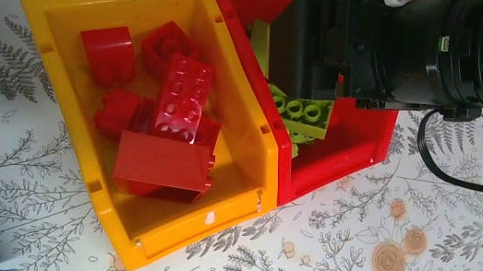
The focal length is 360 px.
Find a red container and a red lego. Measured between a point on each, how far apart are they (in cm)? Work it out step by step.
Red container: pixel (356, 144), depth ≈ 35.0 cm
Red lego: pixel (107, 45), depth ≈ 25.4 cm
Gap across the image ≈ 20.5 cm
Depth gap = 35.0 - 25.4 = 9.6 cm
Distance = sqrt(gap across the image^2 + depth gap^2) = sqrt(20.5^2 + 9.6^2) = 22.6 cm
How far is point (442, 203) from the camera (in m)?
0.399
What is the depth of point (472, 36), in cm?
15.7
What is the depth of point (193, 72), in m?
0.262
